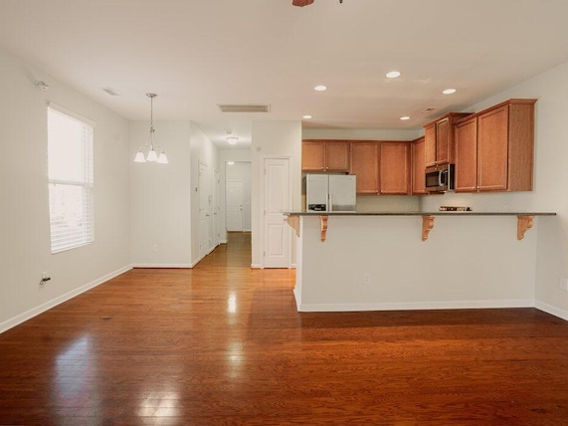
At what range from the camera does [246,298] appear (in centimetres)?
381

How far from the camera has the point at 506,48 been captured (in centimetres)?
289

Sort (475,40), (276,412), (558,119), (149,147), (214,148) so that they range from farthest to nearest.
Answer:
(214,148) > (149,147) > (558,119) > (475,40) > (276,412)

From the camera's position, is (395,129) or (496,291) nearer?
(496,291)

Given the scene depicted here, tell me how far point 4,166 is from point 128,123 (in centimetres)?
277

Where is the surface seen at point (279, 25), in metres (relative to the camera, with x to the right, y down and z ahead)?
(-0.04, -1.57, 2.48)

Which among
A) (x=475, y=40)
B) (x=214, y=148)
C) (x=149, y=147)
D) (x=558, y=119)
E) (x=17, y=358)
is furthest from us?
(x=214, y=148)

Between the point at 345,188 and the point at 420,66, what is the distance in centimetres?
258

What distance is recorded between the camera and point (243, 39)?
2.67m

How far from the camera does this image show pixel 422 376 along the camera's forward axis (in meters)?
2.13

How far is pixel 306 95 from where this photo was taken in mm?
4068

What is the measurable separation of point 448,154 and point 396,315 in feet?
8.99

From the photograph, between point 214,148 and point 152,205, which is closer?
point 152,205

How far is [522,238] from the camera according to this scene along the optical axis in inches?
138

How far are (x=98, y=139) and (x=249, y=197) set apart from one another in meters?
6.65

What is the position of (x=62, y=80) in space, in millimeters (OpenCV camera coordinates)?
(-2737, -1638, 3566)

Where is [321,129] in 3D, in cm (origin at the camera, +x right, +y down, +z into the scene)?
(77, -171, 609)

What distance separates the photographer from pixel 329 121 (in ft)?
18.1

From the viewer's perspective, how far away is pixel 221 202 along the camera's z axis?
8.83 metres

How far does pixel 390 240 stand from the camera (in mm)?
3402

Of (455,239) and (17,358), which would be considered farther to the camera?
(455,239)

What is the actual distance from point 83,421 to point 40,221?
2555 mm

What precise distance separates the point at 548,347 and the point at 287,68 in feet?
11.8
